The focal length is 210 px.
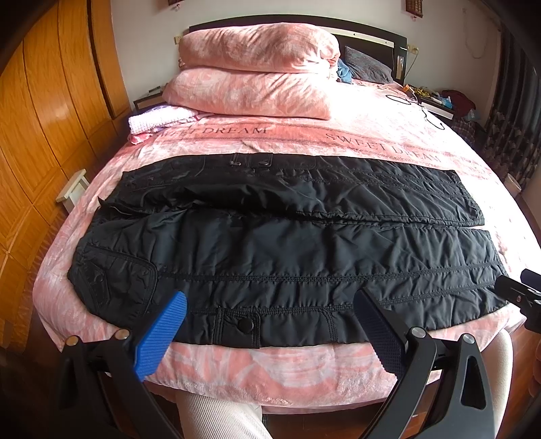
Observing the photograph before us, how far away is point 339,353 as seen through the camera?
0.693ft

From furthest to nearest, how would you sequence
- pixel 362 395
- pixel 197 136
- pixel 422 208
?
pixel 197 136 > pixel 422 208 > pixel 362 395

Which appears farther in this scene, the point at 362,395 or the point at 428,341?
the point at 362,395

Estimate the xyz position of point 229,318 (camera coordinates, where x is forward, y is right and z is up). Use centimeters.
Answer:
(23.8, -5.0, -11.0)

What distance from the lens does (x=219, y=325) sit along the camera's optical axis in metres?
0.232

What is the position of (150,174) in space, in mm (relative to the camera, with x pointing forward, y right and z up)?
(435, -292, 135)

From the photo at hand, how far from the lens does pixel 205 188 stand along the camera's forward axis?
329 millimetres

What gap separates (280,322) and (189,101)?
2.494ft

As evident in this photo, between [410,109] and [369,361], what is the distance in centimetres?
129.1

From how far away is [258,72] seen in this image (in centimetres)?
56.2

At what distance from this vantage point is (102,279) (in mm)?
258

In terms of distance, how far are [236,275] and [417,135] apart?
2.740ft

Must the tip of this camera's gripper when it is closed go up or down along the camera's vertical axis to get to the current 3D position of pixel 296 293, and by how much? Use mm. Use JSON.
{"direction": "down", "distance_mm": 49}

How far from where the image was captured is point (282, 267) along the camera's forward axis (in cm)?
28.1

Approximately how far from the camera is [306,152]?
481 mm

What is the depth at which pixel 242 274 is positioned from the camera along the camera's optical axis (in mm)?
274

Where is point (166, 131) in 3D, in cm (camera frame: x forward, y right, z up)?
(62.2, -37.4, 35.6)

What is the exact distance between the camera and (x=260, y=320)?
237 millimetres

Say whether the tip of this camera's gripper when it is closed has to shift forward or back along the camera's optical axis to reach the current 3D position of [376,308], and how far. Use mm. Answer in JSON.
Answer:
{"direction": "back", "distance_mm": 43}

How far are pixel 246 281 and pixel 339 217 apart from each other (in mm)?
175

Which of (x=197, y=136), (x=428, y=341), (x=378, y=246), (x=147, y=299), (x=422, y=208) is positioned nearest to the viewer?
(x=428, y=341)

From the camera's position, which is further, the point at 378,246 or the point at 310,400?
the point at 378,246

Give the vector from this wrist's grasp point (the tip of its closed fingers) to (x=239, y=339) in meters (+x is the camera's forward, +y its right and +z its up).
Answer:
(0.092, -0.037, -0.097)

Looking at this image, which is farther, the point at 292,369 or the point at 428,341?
the point at 292,369

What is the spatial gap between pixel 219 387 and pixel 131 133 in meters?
0.844

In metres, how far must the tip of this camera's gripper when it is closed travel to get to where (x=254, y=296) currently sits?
0.137

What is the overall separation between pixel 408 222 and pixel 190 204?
390 millimetres
